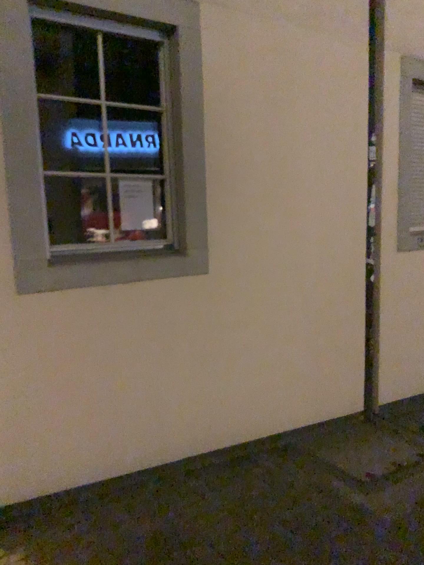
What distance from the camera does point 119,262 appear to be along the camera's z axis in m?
2.56

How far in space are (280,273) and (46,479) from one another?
187cm

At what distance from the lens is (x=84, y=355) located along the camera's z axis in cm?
248

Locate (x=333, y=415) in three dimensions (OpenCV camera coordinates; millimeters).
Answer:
(955, 1082, 3689)

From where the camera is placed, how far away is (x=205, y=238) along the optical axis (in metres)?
2.85

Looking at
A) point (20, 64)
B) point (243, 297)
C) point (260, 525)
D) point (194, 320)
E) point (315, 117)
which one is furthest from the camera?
point (315, 117)

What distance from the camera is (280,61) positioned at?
3.05m

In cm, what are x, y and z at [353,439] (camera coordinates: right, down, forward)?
(104, 119, 344)

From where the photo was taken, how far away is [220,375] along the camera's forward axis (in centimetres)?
301

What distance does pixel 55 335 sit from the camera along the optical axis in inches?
93.9

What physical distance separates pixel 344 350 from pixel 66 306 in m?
2.23

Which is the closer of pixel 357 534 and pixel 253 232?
pixel 357 534

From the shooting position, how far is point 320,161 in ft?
11.0

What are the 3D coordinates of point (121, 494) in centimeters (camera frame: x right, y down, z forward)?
(-48, 118, 256)

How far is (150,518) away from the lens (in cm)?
236

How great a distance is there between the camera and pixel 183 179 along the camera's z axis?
273cm

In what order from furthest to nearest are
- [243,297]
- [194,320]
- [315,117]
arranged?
[315,117] → [243,297] → [194,320]

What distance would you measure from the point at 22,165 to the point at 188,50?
1143 millimetres

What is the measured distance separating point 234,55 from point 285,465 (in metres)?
2.56

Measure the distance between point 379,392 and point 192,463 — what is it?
6.14 feet

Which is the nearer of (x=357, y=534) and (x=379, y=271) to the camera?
(x=357, y=534)

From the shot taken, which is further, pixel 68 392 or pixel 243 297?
pixel 243 297

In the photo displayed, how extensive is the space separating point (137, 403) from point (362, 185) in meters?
2.34
